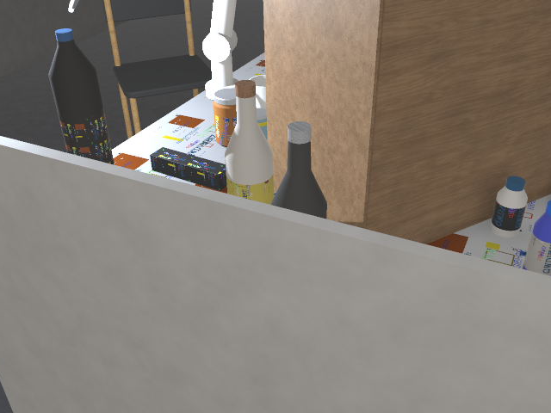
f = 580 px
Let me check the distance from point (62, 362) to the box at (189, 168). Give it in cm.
44.1

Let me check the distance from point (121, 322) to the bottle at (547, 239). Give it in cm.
65.7

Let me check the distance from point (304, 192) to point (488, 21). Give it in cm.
37.4

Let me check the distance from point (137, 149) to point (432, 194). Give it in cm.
70.5

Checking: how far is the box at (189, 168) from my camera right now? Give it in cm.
118.9

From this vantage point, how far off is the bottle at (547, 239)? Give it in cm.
87.6

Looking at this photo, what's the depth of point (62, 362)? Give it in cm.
103.9

